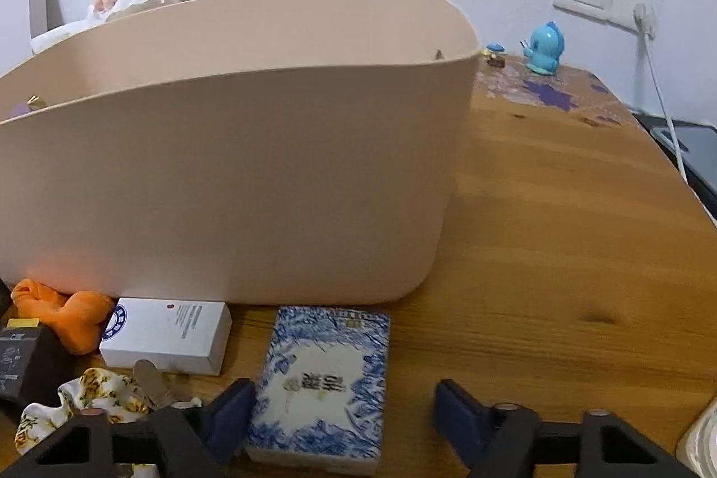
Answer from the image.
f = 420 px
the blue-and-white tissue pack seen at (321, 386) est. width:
1.8 in
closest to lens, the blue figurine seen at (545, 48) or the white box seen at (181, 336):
The white box
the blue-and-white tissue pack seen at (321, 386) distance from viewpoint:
5.6 in
